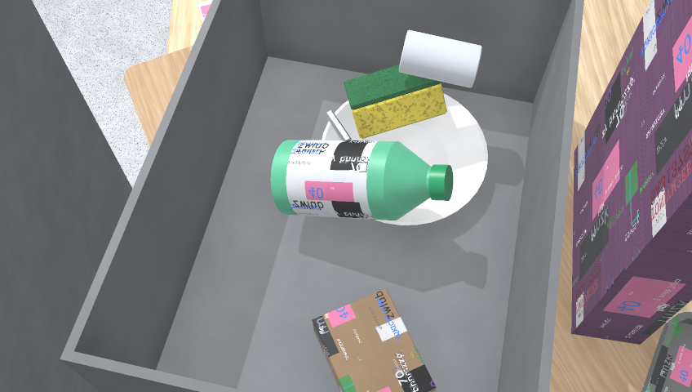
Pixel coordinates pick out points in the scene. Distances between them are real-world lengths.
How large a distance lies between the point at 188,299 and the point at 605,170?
1.238ft

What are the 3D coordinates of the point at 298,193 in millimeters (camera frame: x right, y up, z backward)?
(-41, 2, -616)

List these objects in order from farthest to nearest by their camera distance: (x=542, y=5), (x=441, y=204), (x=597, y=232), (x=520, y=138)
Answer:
(x=520, y=138) → (x=441, y=204) → (x=542, y=5) → (x=597, y=232)

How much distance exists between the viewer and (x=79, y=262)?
121.0 centimetres

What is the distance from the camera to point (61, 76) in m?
1.163

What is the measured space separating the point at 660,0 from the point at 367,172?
0.251 m

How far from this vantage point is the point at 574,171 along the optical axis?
707 mm

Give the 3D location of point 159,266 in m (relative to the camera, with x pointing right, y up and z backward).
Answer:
(-0.149, -0.056, -0.575)

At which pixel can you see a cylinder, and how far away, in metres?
(440, 59), 0.624 metres

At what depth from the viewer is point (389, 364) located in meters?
0.586

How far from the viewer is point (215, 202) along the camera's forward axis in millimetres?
691

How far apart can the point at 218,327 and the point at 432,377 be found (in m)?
0.191

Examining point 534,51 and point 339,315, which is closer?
point 339,315

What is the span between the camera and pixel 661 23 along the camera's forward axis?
0.506m

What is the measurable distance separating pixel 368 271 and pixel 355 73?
0.229 metres

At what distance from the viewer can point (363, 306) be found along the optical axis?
2.001 feet

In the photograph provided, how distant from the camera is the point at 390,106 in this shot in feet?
2.172

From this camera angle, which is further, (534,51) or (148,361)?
(534,51)
